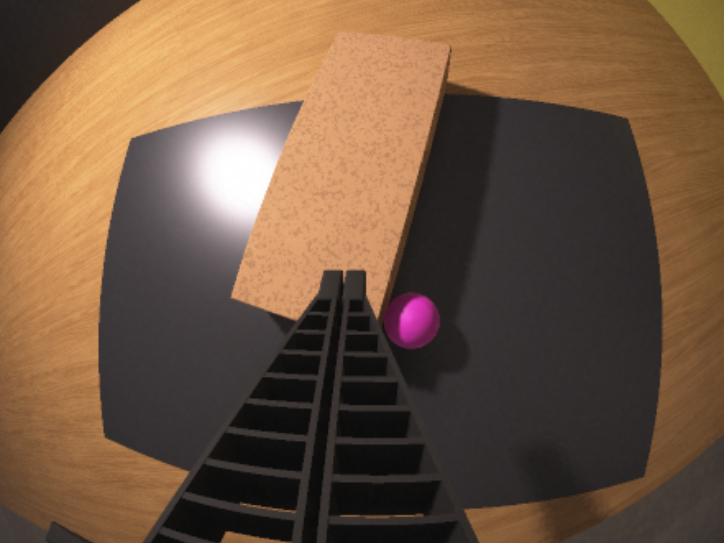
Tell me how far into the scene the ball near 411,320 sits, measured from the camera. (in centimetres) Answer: 21.0
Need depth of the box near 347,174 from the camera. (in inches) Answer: 8.6
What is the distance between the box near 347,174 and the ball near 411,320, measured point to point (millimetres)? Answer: 108
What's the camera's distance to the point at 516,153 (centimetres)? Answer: 25.7
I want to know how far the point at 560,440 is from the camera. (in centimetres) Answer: 21.5
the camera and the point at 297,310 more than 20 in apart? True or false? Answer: false
